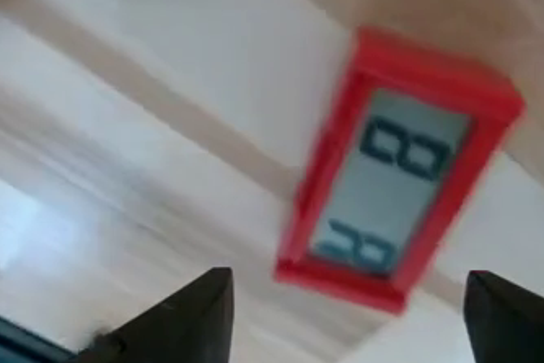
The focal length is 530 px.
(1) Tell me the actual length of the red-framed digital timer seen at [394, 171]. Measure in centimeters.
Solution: 6.2 cm
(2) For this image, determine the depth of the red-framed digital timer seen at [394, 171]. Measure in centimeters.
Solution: 11.4 cm
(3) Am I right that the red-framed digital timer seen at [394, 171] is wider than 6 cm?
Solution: nope
